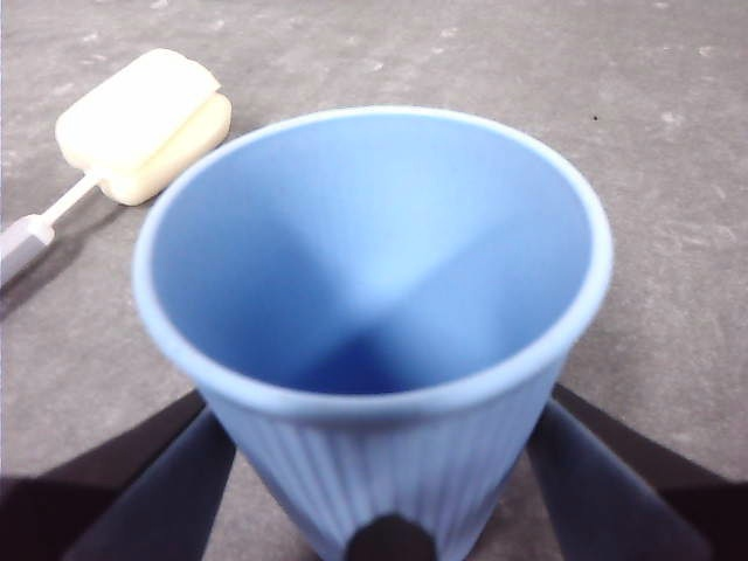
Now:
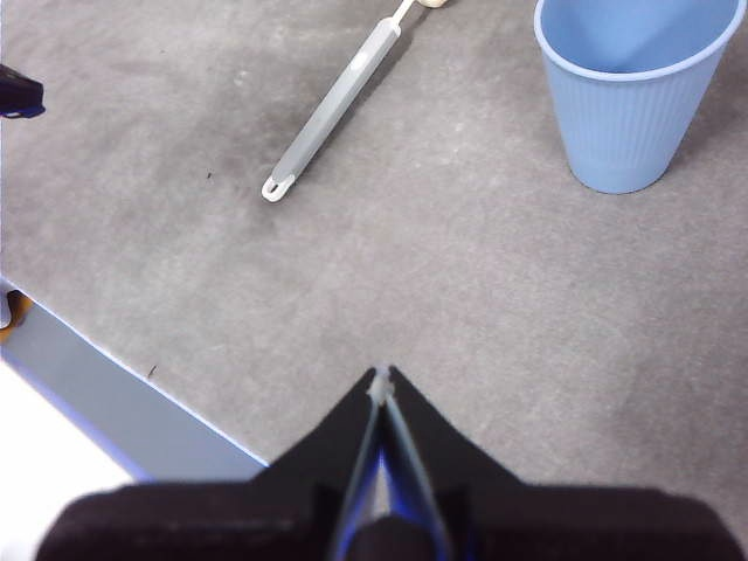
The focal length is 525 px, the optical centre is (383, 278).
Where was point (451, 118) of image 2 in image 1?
[104, 397]
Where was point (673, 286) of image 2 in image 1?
out of view
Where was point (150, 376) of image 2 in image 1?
out of view
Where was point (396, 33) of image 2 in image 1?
[42, 239]
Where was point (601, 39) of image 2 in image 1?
[320, 307]
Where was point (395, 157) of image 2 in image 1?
out of view
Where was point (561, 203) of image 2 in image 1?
out of view
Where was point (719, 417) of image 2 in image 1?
out of view
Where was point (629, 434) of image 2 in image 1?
out of view
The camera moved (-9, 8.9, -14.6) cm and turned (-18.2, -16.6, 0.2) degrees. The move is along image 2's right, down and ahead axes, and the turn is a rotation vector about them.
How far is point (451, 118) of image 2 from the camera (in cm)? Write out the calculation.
In image 1: (104, 397)
Lens distortion: small
With the camera's turn undone = (104, 397) rotated by (18.2, 16.6, -0.2) degrees = (282, 224)
Shift in x = 282 − 451 = -169 px
Pixels from centre = 282 − 383 = -101 px
Depth = (focal length × move right − pixels from centre × move ahead) / shift = (525 × (-9) − (-101) × (-14.6)) / (-169) = (-4725 − 1474.6) / (-169) = -6199.6 / (-169) = 36.7 cm
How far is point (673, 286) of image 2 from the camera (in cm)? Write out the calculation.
In image 1: out of view, so can't triangulate
Estimated depth ≈ 27.6 cm
